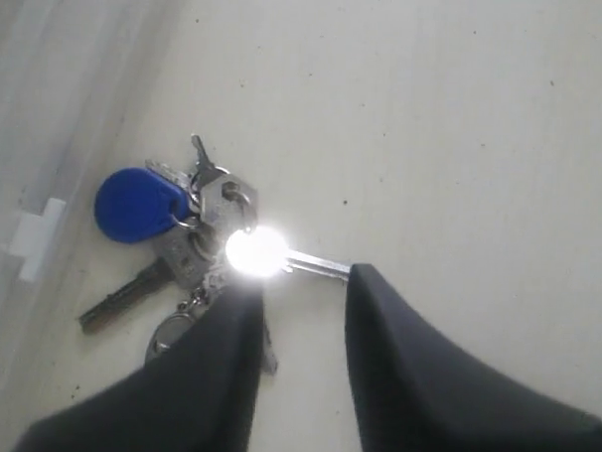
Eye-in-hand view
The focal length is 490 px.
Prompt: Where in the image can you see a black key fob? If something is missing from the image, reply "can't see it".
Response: can't see it

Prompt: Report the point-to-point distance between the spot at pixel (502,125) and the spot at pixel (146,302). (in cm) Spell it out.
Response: sixteen centimetres

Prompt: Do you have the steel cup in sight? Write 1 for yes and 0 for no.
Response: 0

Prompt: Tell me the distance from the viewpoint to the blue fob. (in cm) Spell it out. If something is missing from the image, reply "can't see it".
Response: twenty centimetres

